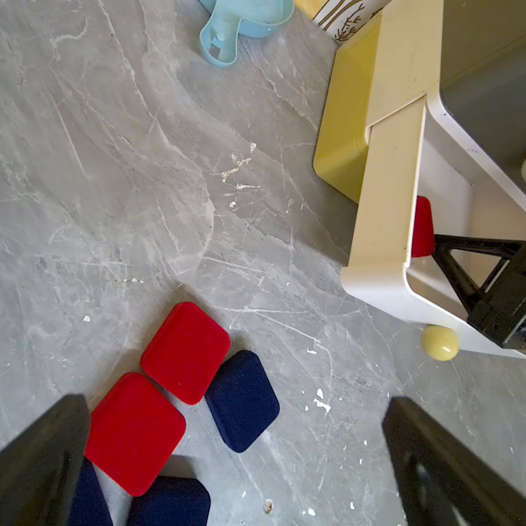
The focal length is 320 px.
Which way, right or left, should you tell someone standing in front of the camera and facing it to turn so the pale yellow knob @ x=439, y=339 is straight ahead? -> left
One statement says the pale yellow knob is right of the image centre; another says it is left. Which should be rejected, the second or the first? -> the second
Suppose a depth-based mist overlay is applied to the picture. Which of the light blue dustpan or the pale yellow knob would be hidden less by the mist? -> the pale yellow knob
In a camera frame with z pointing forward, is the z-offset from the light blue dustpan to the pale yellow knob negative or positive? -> negative
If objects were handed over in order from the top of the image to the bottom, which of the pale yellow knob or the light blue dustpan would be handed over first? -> the light blue dustpan
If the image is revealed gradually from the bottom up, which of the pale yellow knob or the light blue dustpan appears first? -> the pale yellow knob
